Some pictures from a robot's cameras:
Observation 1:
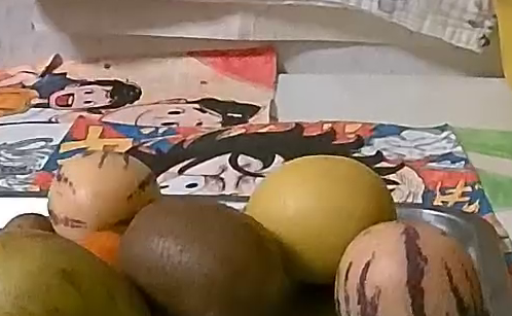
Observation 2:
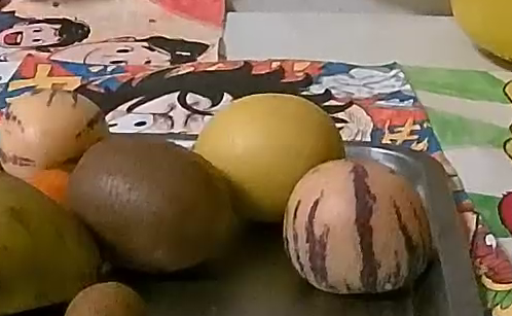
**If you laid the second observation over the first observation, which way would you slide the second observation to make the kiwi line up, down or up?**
down

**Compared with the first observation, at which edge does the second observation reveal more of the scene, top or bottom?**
bottom

